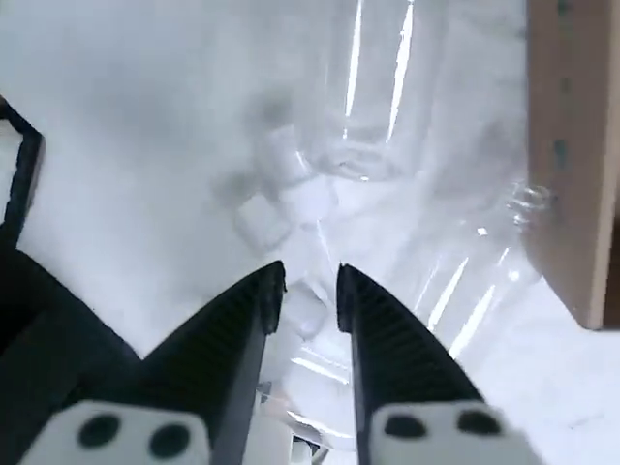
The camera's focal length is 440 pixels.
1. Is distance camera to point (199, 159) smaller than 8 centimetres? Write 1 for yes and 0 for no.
0
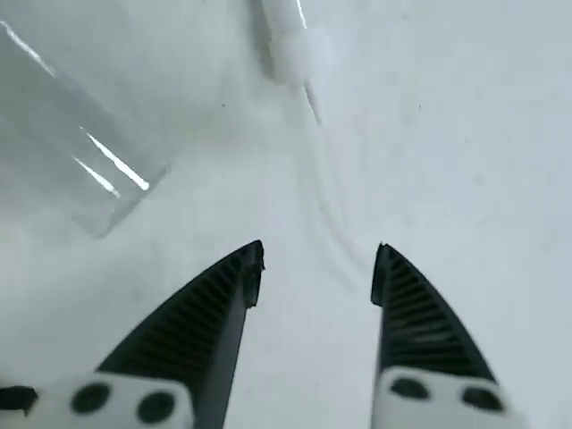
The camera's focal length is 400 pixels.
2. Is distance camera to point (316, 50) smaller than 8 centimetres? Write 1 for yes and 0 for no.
0
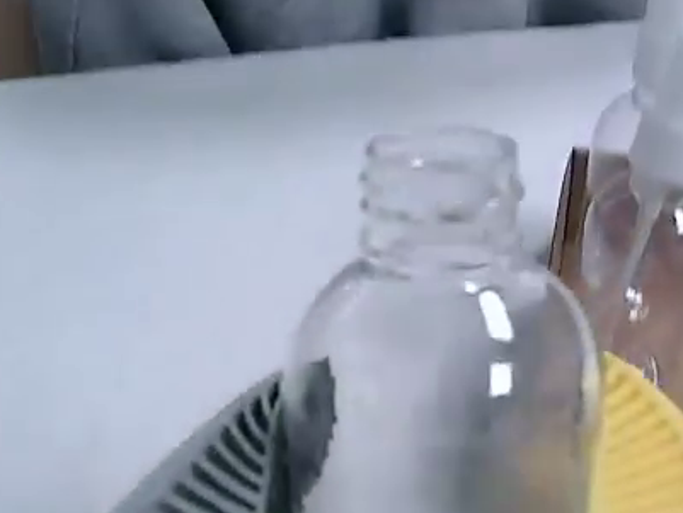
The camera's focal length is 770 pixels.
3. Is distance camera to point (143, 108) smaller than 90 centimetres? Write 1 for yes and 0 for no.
1
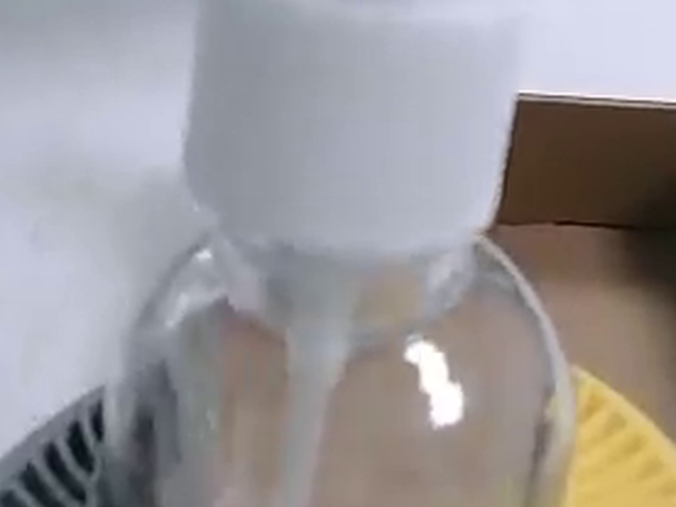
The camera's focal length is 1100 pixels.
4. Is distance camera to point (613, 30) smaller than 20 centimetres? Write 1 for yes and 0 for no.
0
